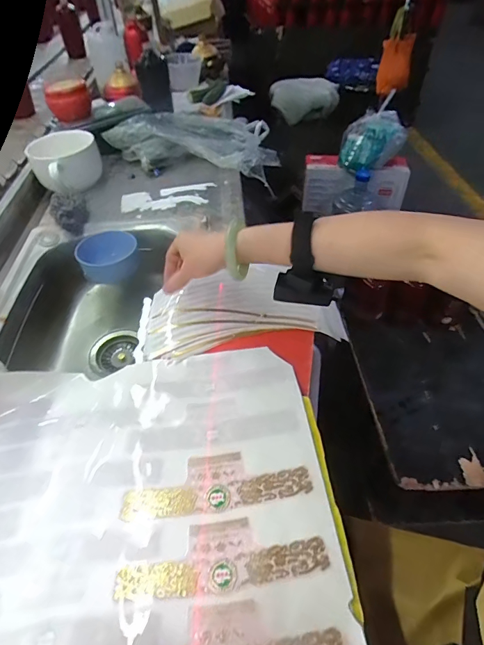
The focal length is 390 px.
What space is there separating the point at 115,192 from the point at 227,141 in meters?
0.293

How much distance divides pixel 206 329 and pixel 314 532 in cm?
29.0

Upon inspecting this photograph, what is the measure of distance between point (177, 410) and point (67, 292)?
1.915ft

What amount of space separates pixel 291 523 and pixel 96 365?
44.6cm

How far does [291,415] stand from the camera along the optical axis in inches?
17.44

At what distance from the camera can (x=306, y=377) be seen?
48.4cm

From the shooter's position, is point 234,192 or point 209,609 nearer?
point 209,609

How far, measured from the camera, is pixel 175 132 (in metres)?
0.924

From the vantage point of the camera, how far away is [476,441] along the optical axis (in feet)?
2.802

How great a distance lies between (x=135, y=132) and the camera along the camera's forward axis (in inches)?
35.39

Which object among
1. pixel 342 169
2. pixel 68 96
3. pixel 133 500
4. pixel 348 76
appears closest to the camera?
pixel 133 500

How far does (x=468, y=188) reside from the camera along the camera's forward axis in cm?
240.1

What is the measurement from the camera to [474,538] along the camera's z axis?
944mm

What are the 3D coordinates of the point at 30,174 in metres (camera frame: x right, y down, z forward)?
(-0.458, -0.320, 0.841)

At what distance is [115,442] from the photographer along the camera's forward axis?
434mm

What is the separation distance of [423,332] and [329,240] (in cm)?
72.2

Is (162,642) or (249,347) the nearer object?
(162,642)

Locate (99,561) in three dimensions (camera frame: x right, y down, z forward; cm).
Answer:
(-13.2, 22.0, 35.8)

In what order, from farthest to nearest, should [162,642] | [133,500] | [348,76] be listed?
[348,76] > [133,500] > [162,642]

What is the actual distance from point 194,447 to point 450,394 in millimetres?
770

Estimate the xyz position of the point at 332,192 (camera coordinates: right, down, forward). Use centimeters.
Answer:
(40.5, -58.1, 173.1)

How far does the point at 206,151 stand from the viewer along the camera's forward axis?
3.018 feet
